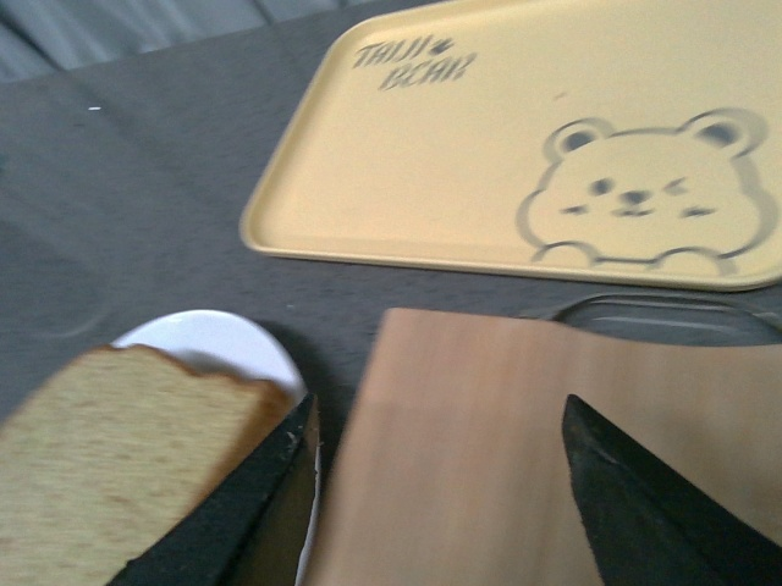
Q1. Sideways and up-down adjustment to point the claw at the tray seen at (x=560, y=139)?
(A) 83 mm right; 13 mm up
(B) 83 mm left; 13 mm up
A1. A

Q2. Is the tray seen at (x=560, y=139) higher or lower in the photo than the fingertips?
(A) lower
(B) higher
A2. B

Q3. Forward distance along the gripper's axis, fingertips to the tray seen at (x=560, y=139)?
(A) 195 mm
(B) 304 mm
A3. A

